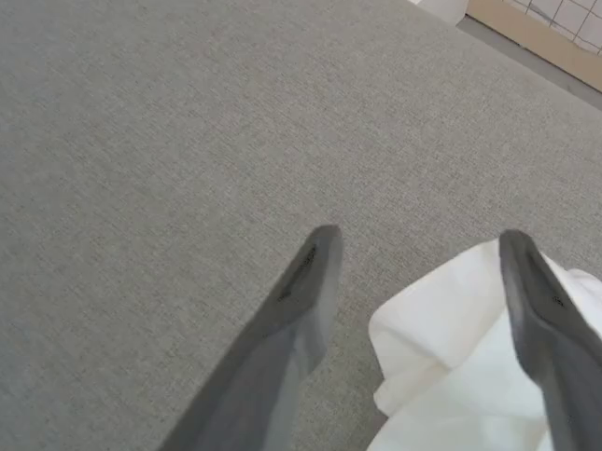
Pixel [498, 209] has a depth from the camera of 24.0 centimeters.
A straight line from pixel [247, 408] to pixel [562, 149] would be 27.0 centimeters long.
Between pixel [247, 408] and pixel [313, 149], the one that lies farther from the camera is pixel [313, 149].
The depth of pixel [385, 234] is 23.5 centimeters.
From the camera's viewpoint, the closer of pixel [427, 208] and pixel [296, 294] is pixel [296, 294].
